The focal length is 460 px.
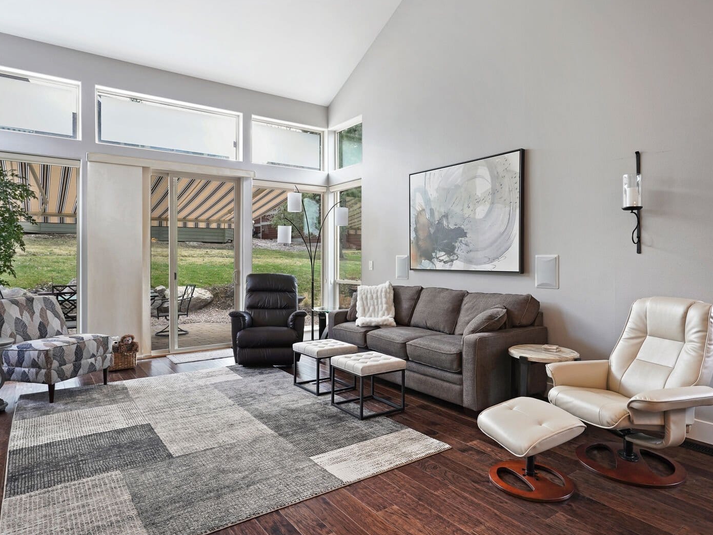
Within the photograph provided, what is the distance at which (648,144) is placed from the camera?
132 inches

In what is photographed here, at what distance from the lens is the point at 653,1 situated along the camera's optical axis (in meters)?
3.30

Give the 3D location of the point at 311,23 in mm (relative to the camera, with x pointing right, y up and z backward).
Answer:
(-553, 2989, -5579)

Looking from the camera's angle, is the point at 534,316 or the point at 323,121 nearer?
the point at 534,316

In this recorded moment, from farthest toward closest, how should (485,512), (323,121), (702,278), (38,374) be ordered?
(323,121) > (38,374) > (702,278) > (485,512)

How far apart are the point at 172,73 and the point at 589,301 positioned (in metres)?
5.53

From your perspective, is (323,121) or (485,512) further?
(323,121)

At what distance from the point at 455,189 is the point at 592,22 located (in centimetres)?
185

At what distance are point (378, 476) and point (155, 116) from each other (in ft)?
17.3

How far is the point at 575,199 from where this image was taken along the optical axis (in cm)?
383

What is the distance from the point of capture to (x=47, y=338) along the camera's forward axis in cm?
415

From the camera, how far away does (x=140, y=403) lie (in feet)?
12.7

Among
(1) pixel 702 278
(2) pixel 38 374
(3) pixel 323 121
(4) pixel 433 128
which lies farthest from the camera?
(3) pixel 323 121

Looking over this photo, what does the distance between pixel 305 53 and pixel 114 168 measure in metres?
2.83

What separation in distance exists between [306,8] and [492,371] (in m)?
4.53

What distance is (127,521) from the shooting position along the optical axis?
2.11 metres

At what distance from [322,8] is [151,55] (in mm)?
2147

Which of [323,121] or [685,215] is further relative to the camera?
[323,121]

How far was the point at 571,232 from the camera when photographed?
12.7 ft

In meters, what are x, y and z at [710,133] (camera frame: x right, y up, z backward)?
(2.35, 0.89, -3.05)

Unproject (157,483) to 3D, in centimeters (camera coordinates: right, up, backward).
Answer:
(-108, -117, -247)

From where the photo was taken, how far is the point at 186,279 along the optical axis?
19.9 ft

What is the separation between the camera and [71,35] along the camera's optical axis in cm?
501
